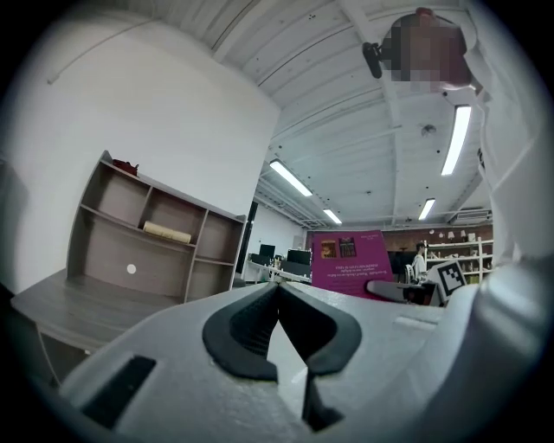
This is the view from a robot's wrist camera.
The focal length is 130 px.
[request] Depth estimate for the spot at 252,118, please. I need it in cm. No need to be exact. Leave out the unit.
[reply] 109
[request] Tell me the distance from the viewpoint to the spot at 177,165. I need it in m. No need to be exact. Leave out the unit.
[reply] 0.65
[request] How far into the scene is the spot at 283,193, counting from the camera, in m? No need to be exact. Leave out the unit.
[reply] 3.64
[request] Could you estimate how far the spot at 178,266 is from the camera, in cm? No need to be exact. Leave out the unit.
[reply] 64
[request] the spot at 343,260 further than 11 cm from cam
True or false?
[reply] True.
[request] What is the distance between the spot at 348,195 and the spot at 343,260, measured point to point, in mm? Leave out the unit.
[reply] 3465
